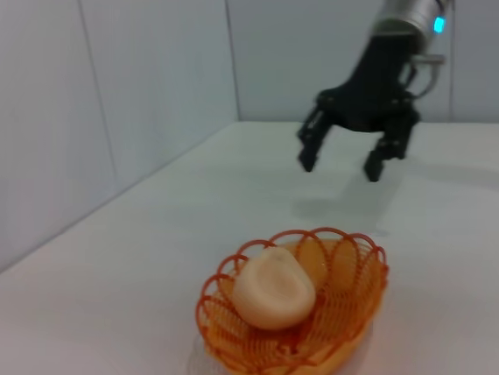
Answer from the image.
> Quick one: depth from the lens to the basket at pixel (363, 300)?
Around 40.7 cm.
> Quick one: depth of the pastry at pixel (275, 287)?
Around 39.8 cm.
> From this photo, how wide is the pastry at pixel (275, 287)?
Around 6.0 cm.
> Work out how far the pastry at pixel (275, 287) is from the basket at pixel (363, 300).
Around 6.9 cm.
